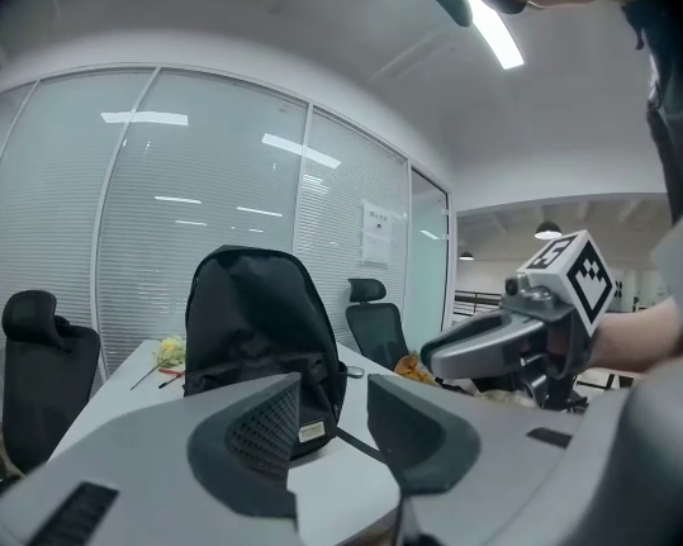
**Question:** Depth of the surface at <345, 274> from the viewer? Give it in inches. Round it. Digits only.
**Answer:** 53

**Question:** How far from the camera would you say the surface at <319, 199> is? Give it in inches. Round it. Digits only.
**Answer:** 48

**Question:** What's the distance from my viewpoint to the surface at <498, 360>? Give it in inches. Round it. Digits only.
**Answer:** 5

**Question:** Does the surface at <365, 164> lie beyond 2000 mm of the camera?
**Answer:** no

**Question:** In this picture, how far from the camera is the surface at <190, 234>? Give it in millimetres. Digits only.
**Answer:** 806

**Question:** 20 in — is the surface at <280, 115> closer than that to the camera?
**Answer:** no

